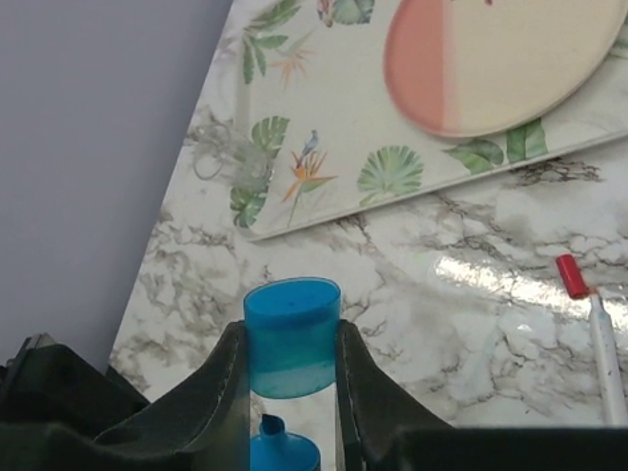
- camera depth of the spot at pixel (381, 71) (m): 0.531
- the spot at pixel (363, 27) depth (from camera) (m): 0.563
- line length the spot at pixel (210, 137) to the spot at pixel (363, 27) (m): 0.255
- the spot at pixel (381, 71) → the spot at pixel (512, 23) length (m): 0.134
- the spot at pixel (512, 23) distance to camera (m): 0.441
